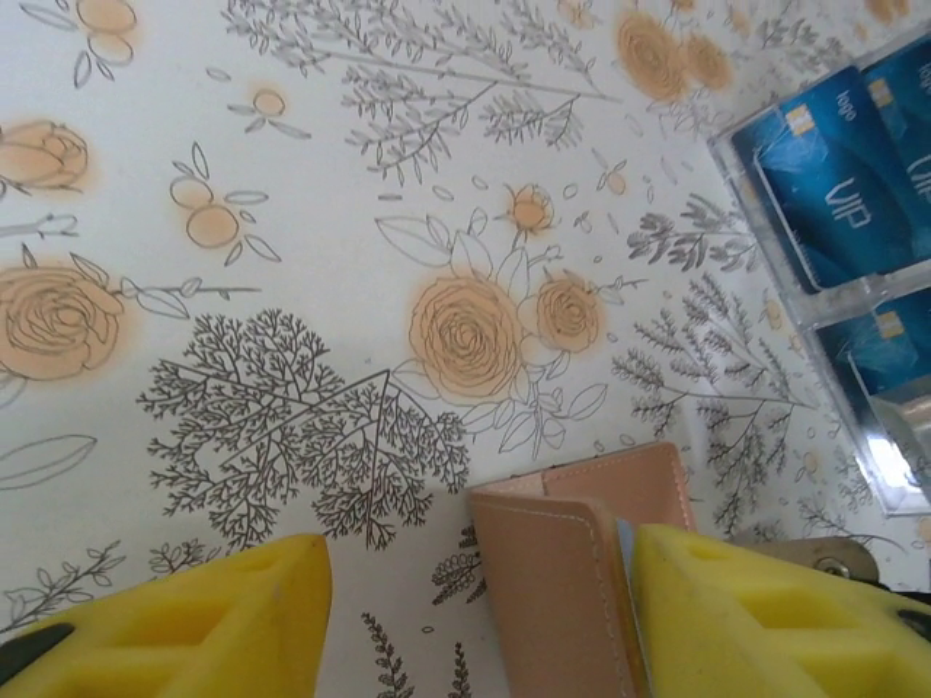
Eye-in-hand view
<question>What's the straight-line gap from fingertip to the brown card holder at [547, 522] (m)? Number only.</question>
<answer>0.030</answer>
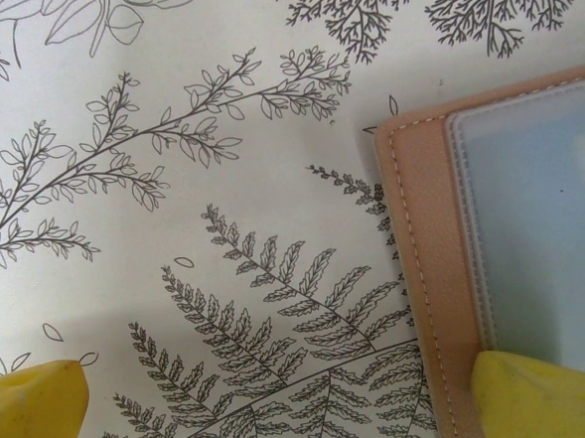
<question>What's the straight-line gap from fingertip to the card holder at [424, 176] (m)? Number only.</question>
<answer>0.059</answer>
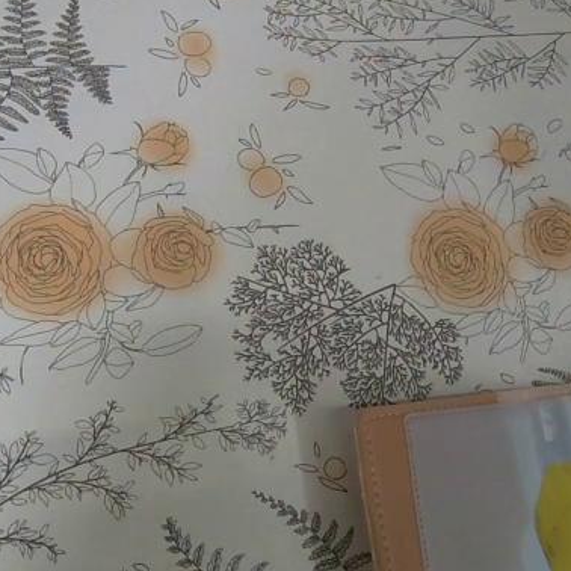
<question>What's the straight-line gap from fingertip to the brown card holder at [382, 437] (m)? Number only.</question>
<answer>0.112</answer>
